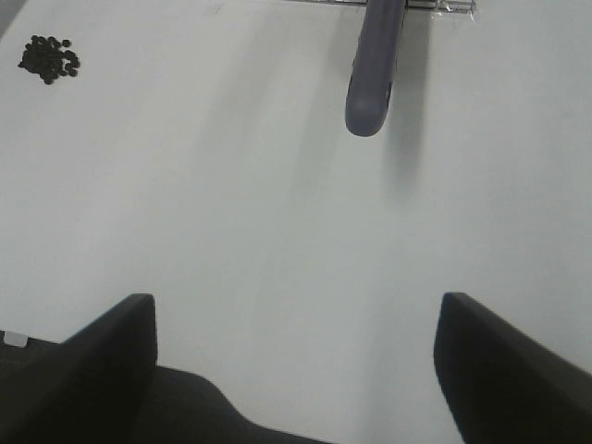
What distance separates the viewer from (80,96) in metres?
0.474

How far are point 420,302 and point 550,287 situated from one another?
10.2cm

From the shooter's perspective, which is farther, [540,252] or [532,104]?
[532,104]

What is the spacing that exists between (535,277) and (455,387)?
0.300 metres

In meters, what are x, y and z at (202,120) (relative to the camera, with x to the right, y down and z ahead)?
(-0.092, -0.084, 0.453)

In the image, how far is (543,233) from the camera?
1.257 ft

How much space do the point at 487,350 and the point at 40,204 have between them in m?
0.428

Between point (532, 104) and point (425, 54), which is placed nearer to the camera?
point (532, 104)

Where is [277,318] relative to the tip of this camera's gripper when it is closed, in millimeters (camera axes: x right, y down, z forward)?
(-15, 58, 247)

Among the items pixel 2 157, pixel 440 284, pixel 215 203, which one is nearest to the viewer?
pixel 440 284

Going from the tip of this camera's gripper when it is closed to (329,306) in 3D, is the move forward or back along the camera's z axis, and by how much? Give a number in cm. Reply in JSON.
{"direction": "forward", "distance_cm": 24.8}

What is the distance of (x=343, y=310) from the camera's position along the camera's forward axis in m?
0.367

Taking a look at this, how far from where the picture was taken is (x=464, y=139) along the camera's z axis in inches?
16.77

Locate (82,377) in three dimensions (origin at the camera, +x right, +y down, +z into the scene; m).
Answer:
(-0.037, 0.030, 0.081)

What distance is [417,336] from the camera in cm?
35.6

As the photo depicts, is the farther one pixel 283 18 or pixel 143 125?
pixel 283 18

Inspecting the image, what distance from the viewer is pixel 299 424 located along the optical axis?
336 mm

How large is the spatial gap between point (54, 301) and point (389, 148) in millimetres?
317

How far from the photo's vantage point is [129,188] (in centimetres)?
42.6

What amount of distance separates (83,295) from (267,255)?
0.155 meters

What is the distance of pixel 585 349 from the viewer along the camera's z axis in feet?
1.131

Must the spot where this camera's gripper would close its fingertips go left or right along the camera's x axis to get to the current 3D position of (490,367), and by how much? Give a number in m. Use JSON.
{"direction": "right", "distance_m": 0.039}

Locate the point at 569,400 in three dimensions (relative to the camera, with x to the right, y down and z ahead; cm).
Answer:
(4.2, 3.0, 7.2)

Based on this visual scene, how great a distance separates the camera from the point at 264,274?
0.383m

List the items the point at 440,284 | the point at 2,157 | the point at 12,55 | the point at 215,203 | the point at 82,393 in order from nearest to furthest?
the point at 82,393, the point at 440,284, the point at 215,203, the point at 2,157, the point at 12,55

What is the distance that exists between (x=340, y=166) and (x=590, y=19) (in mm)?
308

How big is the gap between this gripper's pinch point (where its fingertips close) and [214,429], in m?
0.259
